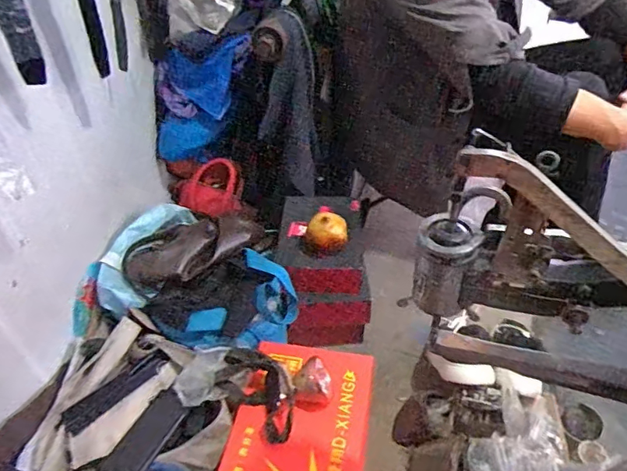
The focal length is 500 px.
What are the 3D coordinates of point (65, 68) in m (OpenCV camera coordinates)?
(-0.400, -0.270, 0.813)

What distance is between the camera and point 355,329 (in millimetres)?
973

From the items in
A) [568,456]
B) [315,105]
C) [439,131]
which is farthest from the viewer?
[315,105]

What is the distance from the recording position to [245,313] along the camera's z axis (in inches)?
33.94

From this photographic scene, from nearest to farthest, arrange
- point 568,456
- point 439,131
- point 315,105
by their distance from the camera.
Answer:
point 568,456 → point 439,131 → point 315,105

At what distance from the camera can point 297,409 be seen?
0.764 metres

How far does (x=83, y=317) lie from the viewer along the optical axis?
0.884 meters

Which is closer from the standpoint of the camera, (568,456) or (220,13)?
(568,456)

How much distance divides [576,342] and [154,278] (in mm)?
825

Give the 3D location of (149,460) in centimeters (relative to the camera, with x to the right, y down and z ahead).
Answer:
(-24.4, 33.5, 74.7)

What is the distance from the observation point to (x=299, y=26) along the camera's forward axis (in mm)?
914

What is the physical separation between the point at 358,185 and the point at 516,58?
1.221 feet

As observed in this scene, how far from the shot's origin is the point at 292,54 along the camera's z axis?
36.31 inches

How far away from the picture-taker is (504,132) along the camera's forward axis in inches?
32.96

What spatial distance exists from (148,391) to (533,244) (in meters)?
0.643

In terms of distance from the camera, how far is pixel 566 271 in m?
0.434

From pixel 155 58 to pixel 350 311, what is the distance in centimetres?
67.4

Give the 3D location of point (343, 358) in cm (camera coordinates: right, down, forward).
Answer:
(5.1, 21.0, 84.9)

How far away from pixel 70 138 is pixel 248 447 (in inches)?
22.89

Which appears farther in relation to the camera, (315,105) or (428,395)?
(315,105)

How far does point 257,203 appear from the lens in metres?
1.060

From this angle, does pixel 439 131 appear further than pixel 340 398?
Yes

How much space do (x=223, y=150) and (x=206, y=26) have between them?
25.0 centimetres
